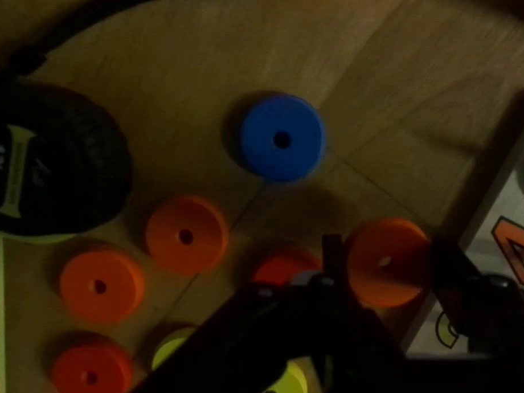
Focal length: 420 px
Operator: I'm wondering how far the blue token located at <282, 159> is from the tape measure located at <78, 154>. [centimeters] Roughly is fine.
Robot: About 8 centimeters, straight-line.
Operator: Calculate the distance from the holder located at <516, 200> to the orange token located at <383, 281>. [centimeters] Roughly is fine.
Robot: My estimate is 8 centimeters.
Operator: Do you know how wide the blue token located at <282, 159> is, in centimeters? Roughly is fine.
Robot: I'd put it at 4 centimeters.
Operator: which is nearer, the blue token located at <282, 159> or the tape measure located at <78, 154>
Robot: The nearer one is the tape measure.
